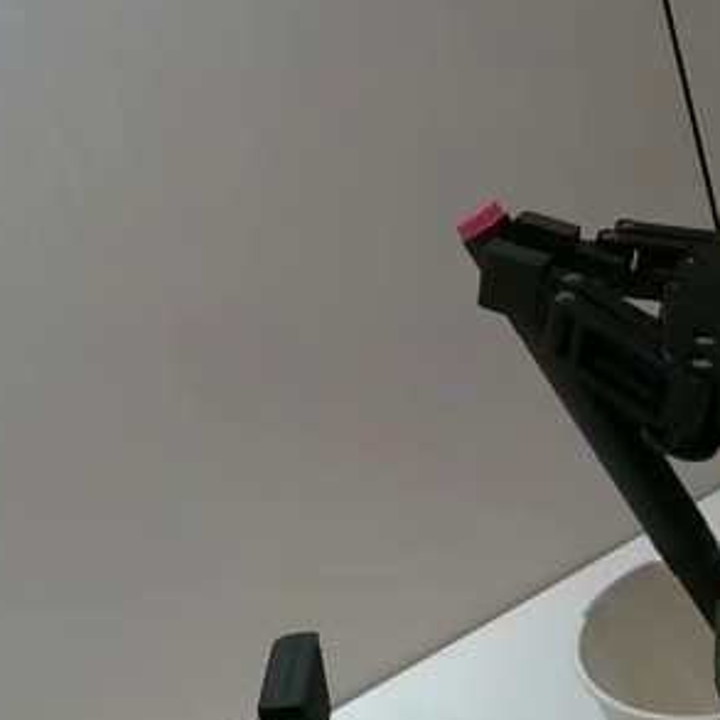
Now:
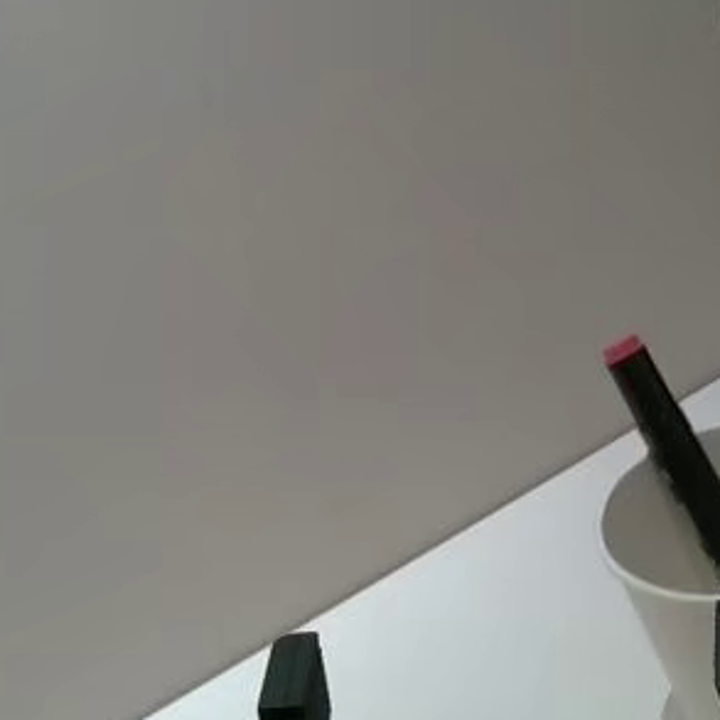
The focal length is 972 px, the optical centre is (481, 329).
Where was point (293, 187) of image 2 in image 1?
[288, 306]
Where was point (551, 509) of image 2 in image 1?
[527, 632]
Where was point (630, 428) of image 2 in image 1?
[606, 552]
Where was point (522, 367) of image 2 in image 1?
[501, 487]
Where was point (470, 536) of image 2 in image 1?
[445, 657]
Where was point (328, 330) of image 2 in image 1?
[313, 445]
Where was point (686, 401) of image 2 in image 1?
hidden
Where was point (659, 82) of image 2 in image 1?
[639, 218]
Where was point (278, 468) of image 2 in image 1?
[257, 581]
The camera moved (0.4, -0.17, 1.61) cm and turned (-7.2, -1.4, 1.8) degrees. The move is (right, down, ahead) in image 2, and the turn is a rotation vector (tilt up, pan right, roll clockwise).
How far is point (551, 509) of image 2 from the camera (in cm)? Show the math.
In image 1: (527, 632)
Lens distortion: small
With the camera's turn undone = (527, 632) rotated by (7.2, 1.4, -1.8) degrees = (556, 501)
Disparity in y = 501 - 509 = -8 px, too small to triangulate
Depth by eye ~ 52.9 cm
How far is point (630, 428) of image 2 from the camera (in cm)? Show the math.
In image 1: (606, 552)
Lens distortion: small
With the camera's turn undone = (606, 552) rotated by (7.2, 1.4, -1.8) degrees = (632, 423)
Disparity in y = 423 - 428 = -5 px, too small to triangulate
Depth by eye ~ 58.0 cm
